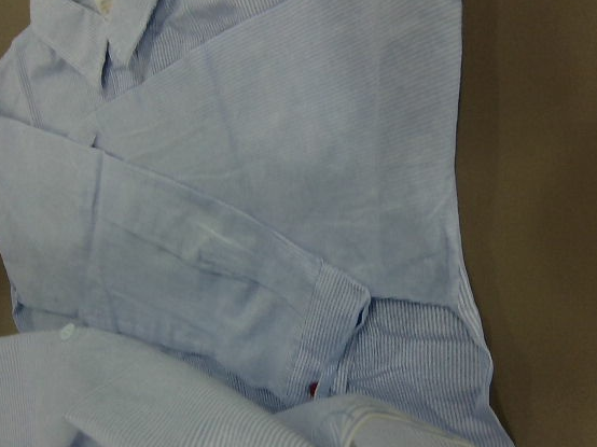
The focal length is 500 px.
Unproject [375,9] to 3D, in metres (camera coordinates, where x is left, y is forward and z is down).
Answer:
(-0.045, 0.294, -0.125)

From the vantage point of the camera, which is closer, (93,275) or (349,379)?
(349,379)

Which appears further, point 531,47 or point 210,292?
point 210,292

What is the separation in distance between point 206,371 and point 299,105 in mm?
246

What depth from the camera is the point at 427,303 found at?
319mm

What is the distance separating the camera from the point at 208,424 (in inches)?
7.62

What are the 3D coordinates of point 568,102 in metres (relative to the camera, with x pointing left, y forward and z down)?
(-0.137, 0.256, -0.061)

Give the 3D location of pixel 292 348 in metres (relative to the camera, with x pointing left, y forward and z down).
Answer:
(0.005, 0.377, 0.095)

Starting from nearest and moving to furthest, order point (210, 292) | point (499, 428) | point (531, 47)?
point (531, 47), point (499, 428), point (210, 292)

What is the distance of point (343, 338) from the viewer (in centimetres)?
35.4

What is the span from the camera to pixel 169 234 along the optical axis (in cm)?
42.3

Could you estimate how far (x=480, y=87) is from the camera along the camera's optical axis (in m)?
0.28

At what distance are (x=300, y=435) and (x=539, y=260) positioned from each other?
18.0 centimetres

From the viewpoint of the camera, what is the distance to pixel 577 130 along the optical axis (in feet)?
0.84

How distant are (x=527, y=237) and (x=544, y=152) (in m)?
0.05

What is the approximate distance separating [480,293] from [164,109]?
0.27 metres

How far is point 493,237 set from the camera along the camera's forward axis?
29.0cm

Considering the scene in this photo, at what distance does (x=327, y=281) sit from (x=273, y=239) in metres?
0.05

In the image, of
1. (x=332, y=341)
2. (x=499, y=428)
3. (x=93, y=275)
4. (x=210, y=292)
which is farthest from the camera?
(x=93, y=275)

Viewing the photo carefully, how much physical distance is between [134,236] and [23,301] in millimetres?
240

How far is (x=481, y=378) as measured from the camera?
313mm

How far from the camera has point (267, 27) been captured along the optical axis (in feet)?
1.08
